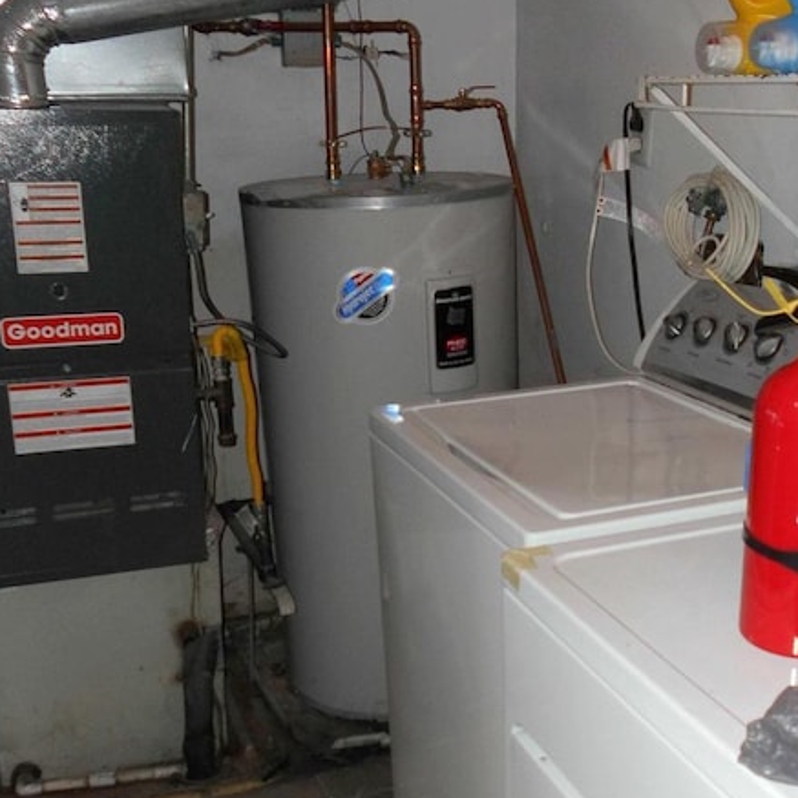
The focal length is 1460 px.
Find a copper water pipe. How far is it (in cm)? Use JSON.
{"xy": [523, 209], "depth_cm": 322.2}
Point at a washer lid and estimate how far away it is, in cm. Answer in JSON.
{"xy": [594, 444], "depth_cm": 211.7}
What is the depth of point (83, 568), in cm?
268.3
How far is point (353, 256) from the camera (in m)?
2.679
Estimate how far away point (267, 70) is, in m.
3.073
